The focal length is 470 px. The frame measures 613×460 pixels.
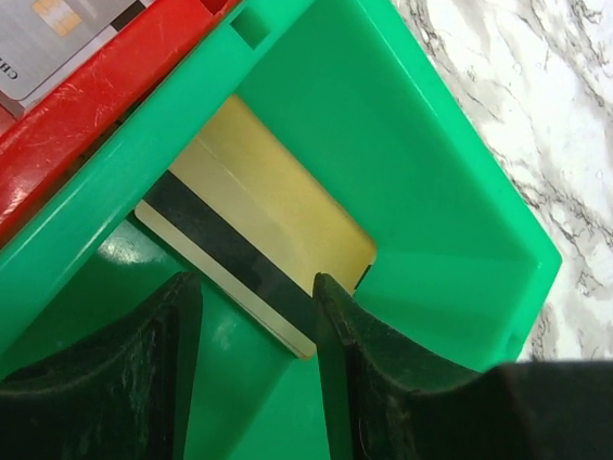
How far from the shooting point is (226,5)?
0.299 ft

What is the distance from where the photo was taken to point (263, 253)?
17.2cm

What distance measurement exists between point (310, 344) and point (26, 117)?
13.5 centimetres

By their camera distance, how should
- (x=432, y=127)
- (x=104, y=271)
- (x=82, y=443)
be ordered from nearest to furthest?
1. (x=82, y=443)
2. (x=432, y=127)
3. (x=104, y=271)

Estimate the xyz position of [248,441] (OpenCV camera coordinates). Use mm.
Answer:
(-22, 78, 174)

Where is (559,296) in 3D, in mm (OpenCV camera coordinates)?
(152, 40, 295)

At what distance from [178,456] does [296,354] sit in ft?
0.239

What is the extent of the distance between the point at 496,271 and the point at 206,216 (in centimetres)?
9.6

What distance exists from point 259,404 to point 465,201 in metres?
0.106

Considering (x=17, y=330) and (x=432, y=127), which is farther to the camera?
(x=432, y=127)

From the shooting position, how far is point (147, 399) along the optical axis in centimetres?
8.6

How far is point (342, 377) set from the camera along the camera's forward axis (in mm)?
91

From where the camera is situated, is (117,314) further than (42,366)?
Yes

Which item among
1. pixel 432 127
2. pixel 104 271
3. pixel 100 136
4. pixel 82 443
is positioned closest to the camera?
pixel 82 443

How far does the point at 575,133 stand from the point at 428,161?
8.60 inches

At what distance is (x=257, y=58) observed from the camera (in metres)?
0.093

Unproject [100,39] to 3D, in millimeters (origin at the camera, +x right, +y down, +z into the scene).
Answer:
(-60, -56, 132)

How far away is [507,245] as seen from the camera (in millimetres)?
147

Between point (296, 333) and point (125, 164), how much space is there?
116mm

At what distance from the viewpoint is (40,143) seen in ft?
0.235

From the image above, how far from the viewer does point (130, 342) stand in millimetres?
86

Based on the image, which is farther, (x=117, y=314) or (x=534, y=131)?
(x=534, y=131)

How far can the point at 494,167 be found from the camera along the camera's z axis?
134 millimetres
